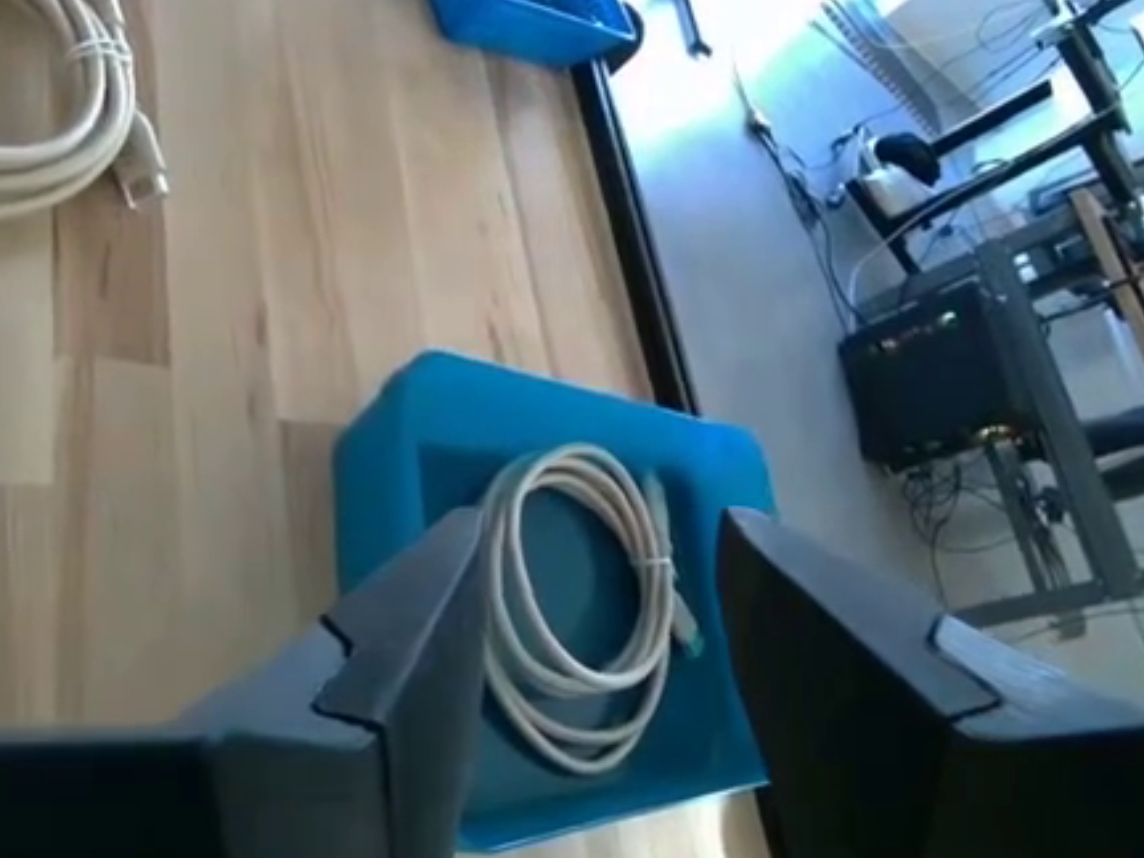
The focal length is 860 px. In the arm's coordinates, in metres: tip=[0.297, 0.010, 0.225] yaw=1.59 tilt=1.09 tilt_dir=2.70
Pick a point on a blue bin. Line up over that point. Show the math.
Blue bin: pixel (398, 456)
Where the gripper would land: (63, 762)
Offset right in the image ≈ 0.076 m
Offset up in the image ≈ 0.113 m
Image right, in the arm's axes = (cos(yaw), sin(yaw)) = (cos(1.59), sin(1.59)) = (-0.019, 1.000)
Image up, in the arm's axes = (-sin(yaw), cos(yaw)) = (-1.000, -0.019)
Move = offset right × image right + offset up × image up = 0.076 × (-0.019, 1.000) + 0.113 × (-1.000, -0.019) = (-0.114, 0.074) m
Goal = tip + move = (0.297, 0.010) + (-0.114, 0.074) = (0.183, 0.084) m
Length of the move = √((-0.114)² + 0.074²) = 0.136 m
Lined up already (within 0.02 m)? 0.136 ≥ 0.02, so no
